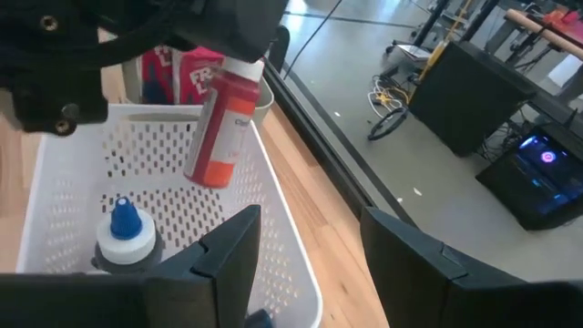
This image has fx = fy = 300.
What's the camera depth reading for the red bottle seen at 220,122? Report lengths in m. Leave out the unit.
0.20
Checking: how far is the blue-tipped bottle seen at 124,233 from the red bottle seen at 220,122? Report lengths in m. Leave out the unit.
0.09
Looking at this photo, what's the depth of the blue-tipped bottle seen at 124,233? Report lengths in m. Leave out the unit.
0.15
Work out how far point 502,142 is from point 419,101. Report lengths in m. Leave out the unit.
0.72
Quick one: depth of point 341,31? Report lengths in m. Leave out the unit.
3.07
